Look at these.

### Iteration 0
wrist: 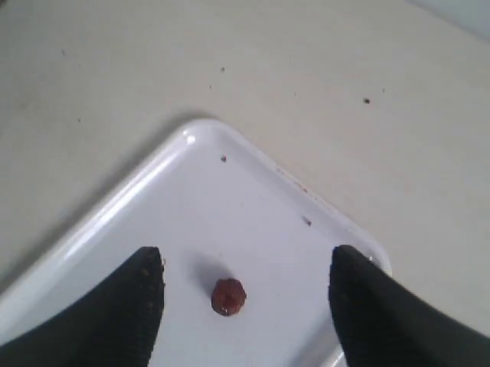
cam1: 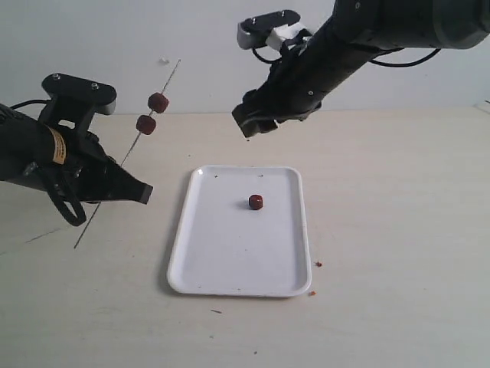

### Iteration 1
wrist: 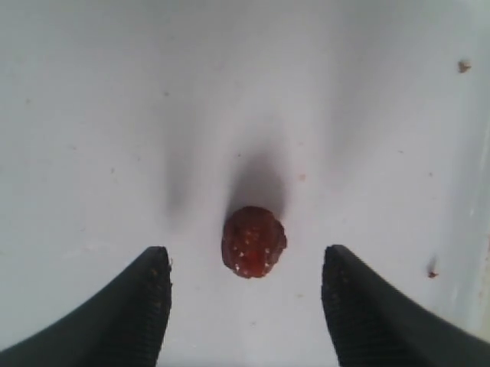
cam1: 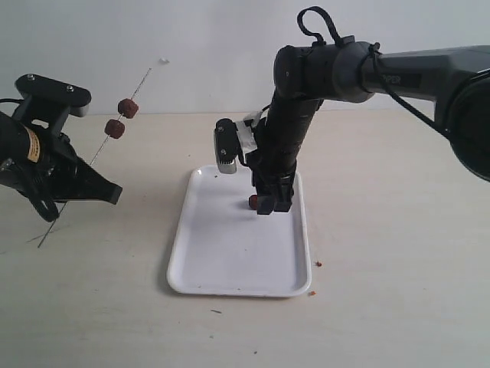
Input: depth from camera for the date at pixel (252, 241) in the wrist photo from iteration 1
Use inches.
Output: 4.8 in
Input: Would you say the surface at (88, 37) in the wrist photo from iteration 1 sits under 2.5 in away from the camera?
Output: No
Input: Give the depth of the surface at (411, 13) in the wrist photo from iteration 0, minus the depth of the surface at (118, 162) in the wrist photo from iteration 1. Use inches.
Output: 8.0 in
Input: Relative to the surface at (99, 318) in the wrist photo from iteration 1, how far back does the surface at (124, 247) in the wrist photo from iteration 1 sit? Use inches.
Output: 2.4 in
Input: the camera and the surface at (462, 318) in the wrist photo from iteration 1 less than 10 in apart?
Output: Yes
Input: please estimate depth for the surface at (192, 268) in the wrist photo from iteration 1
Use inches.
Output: 5.6 in
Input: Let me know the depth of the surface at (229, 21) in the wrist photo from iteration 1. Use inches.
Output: 5.2 in
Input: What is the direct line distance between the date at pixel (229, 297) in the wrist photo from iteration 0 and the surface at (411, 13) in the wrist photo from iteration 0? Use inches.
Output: 11.3 in
